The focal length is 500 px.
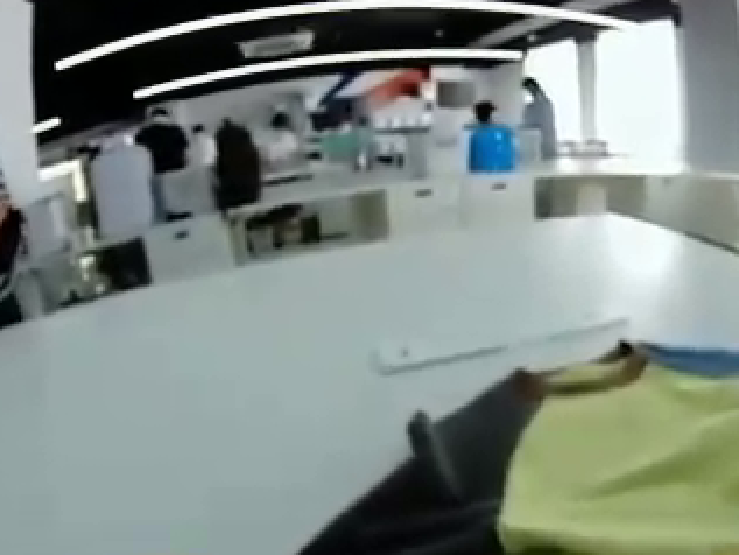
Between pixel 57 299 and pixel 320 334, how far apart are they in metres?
2.42

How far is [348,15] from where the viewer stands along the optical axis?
4.92 meters

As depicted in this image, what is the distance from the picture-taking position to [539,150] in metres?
3.40

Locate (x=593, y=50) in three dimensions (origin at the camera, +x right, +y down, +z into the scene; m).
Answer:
(2.460, -2.819, 4.998)

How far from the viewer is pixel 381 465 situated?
1.115 ft

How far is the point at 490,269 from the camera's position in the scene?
2.488ft

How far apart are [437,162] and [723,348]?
2.11 m

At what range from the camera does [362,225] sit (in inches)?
105.52

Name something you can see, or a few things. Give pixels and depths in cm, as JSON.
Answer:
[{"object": "table", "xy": [269, 427], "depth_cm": 41.2}, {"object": "garment", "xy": [618, 486], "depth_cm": 26.7}]

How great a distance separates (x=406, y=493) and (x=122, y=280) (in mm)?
2527

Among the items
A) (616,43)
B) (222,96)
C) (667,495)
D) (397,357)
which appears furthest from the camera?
(222,96)

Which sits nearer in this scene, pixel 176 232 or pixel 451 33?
pixel 176 232

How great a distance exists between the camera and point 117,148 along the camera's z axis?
2.07 meters

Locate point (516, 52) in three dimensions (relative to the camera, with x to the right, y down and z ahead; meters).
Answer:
(1.775, -3.047, 5.866)

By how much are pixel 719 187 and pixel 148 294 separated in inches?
128.04

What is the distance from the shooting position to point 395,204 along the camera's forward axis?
7.729 feet

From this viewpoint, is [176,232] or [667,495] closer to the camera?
[667,495]

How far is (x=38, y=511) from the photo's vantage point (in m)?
0.34
